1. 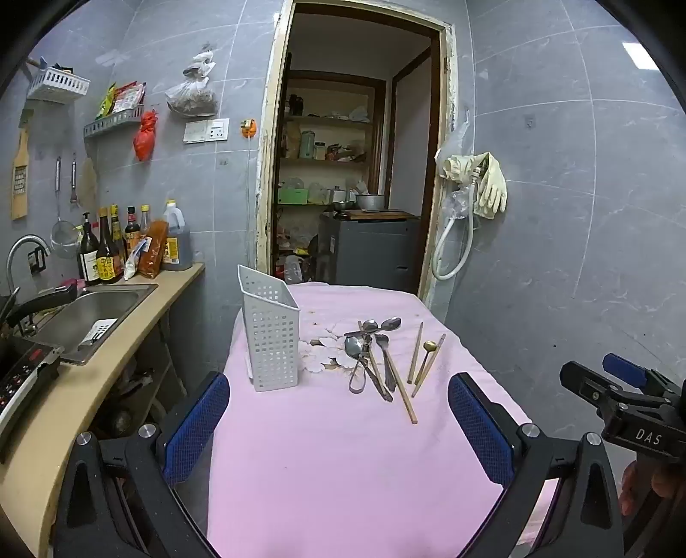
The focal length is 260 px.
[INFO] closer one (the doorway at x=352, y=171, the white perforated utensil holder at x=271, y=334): the white perforated utensil holder
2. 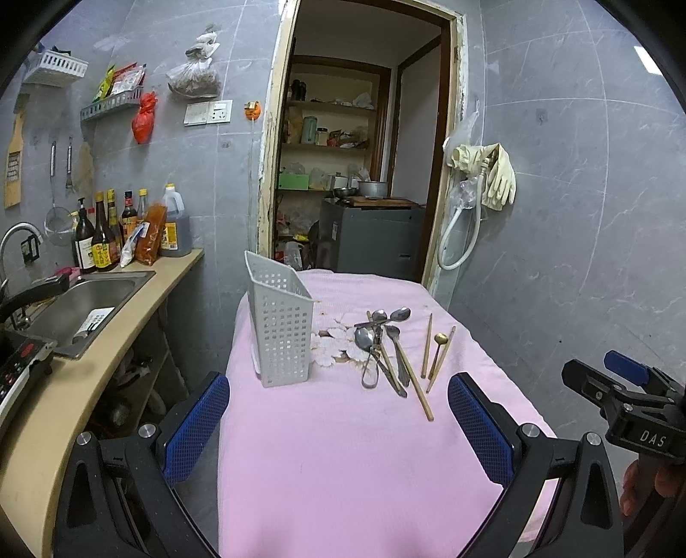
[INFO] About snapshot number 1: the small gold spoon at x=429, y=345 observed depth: 20.7 inches
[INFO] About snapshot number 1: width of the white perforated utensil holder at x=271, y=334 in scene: 2.9 inches
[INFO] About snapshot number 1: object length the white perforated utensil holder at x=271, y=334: 7.3 inches
